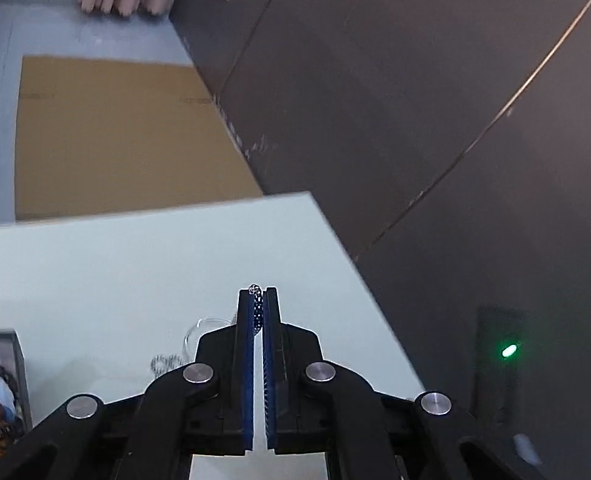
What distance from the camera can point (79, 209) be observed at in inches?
29.86

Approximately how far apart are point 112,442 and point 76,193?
2.877 ft

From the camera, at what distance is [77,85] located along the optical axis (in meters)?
0.958

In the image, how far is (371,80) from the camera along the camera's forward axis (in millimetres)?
770

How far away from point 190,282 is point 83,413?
25.6 cm

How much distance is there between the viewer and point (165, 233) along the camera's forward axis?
0.327m

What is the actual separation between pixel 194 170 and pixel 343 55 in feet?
1.705

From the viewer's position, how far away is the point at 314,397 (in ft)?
0.257

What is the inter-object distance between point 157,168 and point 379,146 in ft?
1.922

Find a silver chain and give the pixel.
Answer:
(253, 288)

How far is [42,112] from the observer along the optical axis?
2.744 ft

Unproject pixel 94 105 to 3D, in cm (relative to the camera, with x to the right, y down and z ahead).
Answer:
(-60.2, -40.3, 95.5)

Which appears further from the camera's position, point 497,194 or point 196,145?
point 196,145

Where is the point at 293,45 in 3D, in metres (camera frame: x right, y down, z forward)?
(0.003, -0.531, 0.928)

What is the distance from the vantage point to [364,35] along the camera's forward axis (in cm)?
75.9

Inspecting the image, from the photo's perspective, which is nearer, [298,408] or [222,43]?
[298,408]

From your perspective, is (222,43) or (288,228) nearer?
(288,228)

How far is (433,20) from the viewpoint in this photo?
628 millimetres
